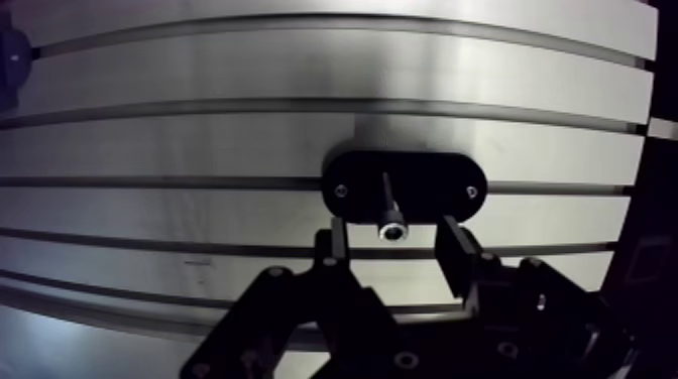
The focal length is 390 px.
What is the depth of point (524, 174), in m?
0.23
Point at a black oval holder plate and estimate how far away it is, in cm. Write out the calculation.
Location: (439, 180)
Endpoints: (321, 186), (486, 186)
Size in the image = 486 − 321 = 165 px
Actual size ≈ 10.3 cm
Distance from the camera = focal length × actual size ÷ size in the image = 390 × 10.3 ÷ 165 = 24.3 cm
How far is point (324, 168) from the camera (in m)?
0.24
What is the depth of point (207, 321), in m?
0.29
